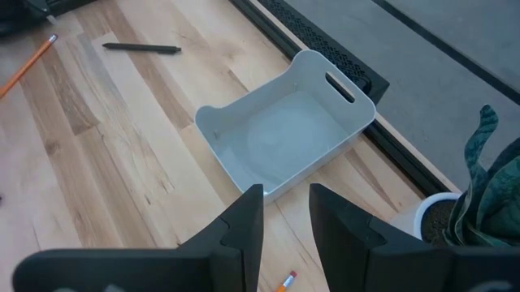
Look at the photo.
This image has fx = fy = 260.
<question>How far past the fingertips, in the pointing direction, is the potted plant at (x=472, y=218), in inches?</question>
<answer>Approx. 3.4in.</answer>
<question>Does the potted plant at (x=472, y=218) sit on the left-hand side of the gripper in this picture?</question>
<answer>No.</answer>
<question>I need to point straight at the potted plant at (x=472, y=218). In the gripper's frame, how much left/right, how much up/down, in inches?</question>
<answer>6.4in to the right, 2.9in down.</answer>
